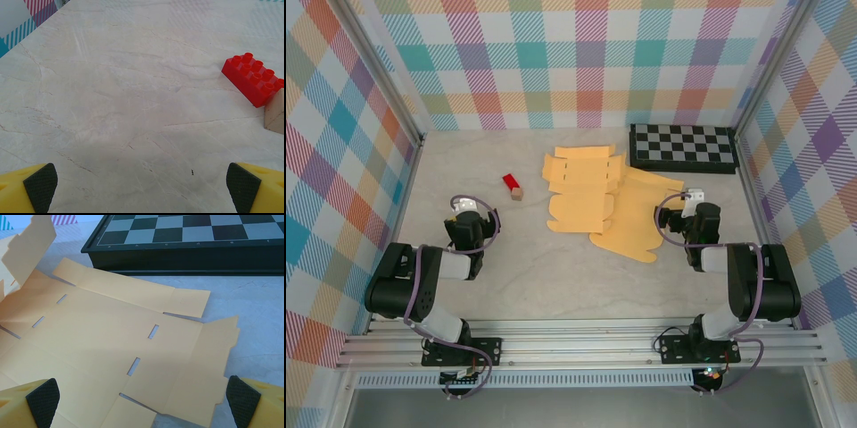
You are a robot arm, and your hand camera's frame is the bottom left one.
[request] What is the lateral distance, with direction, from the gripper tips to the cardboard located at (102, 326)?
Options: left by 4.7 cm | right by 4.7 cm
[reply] left by 4.7 cm
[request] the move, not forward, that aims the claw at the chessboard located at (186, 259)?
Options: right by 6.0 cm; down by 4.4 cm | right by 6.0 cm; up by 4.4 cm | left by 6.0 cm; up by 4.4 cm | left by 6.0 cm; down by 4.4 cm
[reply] right by 6.0 cm; up by 4.4 cm
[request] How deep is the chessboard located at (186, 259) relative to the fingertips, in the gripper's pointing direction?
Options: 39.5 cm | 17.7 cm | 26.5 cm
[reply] 17.7 cm
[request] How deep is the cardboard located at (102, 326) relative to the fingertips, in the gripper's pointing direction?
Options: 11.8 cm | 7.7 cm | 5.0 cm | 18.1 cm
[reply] 11.8 cm
